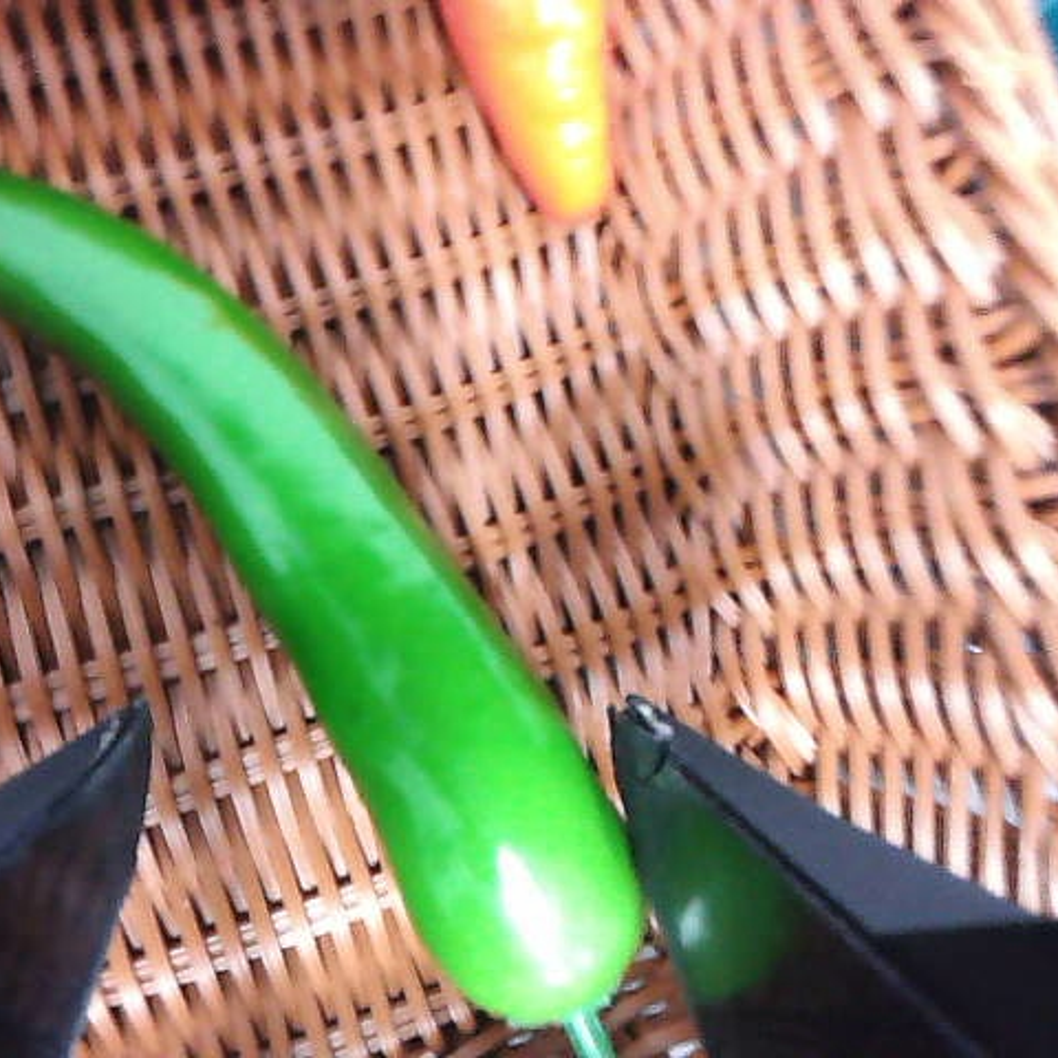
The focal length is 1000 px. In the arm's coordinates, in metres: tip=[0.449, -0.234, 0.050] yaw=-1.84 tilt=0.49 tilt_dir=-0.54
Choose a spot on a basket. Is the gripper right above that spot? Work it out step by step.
Basket: at (812, 439)
Spot straight below the gripper: (386, 732)
Error right in the picture ≈ 0.063 m
Error up in the picture ≈ 0.041 m
Picture right, in the arm's axes = (cos(yaw), sin(yaw)) = (cos(-1.84), sin(-1.84)) = (-0.266, -0.964)
Picture up, in the arm's axes = (-sin(yaw), cos(yaw)) = (0.964, -0.266)
Move = error right × picture right + error up × picture up = 0.063 × (-0.266, -0.964) + 0.041 × (0.964, -0.266) = (0.023, -0.072) m
Goal = tip + move = (0.449, -0.234) + (0.023, -0.072) = (0.472, -0.306) m
Length of the move = √(0.023² + (-0.072)²) = 0.076 m
Lined up (within 0.02 m)? 0.076 ≥ 0.02, so no
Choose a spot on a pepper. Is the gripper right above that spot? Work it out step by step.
Pepper: at (307, 554)
Spot straight below the gripper: (386, 732)
Error right in the picture ≈ -0.011 m
Error up in the picture ≈ 0.023 m
Picture right, in the arm's axes = (cos(yaw), sin(yaw)) = (cos(-1.84), sin(-1.84)) = (-0.266, -0.964)
Picture up, in the arm's axes = (-sin(yaw), cos(yaw)) = (0.964, -0.266)
Move = error right × picture right + error up × picture up = -0.011 × (-0.266, -0.964) + 0.023 × (0.964, -0.266) = (0.025, 0.004) m
Goal = tip + move = (0.449, -0.234) + (0.025, 0.004) = (0.474, -0.230) m
Length of the move = √(0.025² + 0.004²) = 0.025 m
Lined up (within 0.02 m)? 0.025 ≥ 0.02, so no
